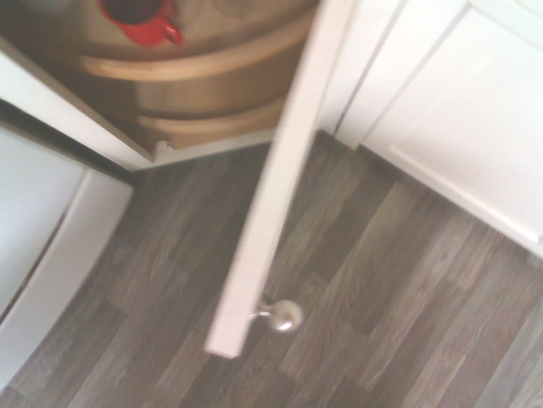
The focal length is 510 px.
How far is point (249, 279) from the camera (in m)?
0.309
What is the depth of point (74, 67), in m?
0.683
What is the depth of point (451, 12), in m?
0.514
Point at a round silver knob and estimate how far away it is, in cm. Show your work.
Position in the image: (284, 317)
Opposite edges: (270, 329), (287, 300)
Span in the image = √((287 - 270)² + (329 - 300)²) = 34 px
Physical span ≈ 2.2 cm
Distance = focal length · physical span / span in the image = 510 · 2.2 / 34 = 33.0 cm
